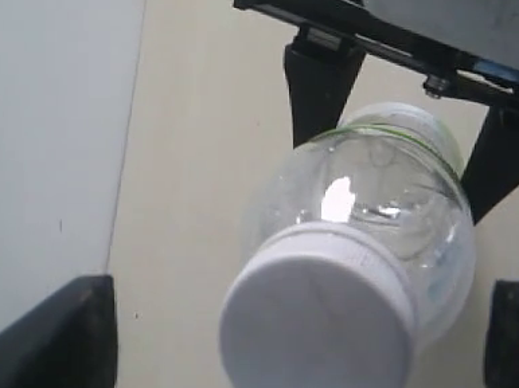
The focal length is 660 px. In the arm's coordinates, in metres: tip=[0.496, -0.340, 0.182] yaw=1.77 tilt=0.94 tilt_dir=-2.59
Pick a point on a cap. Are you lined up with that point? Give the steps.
Cap: at (317, 349)
Spot straight below the gripper: (310, 327)
Gap right in the image ≈ 0.001 m
Gap up in the image ≈ -0.003 m
Image right, in the arm's axes = (cos(yaw), sin(yaw)) = (cos(1.77), sin(1.77)) = (-0.198, 0.980)
Image up, in the arm's axes = (-sin(yaw), cos(yaw)) = (-0.980, -0.198)
Move = gap right * image right + gap up * image up = 0.001 * (-0.198, 0.980) + (-0.003) * (-0.980, -0.198) = (0.003, 0.002) m
Goal = tip + move = (0.496, -0.340) + (0.003, 0.002) = (0.499, -0.338) m
Length of the move = sqrt(0.003^2 + 0.002^2) = 0.004 m
Lined up (within 0.02 m)? 0.004 < 0.02, so yes
